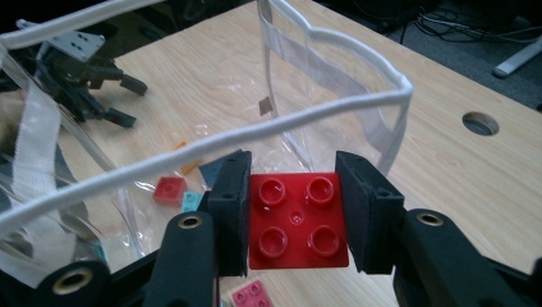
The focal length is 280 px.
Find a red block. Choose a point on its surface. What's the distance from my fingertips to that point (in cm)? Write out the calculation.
Where the fingertips would meet: at (292, 169), depth ≈ 11.2 cm
Red block: at (295, 227), depth ≈ 9.1 cm
Forward = object depth − fingertip depth = 9.1 − 11.2 = -2.1 cm
Right of the fingertips ≈ -0.1 cm
Down from the fingertips ≈ 1.7 cm
Straight-line distance = √(forward² + right² + down²) = √((-2.1)² + (-0.1)² + 1.7²) = 2.7 cm
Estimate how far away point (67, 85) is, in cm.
37.8
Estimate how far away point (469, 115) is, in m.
0.429
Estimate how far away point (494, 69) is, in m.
1.413
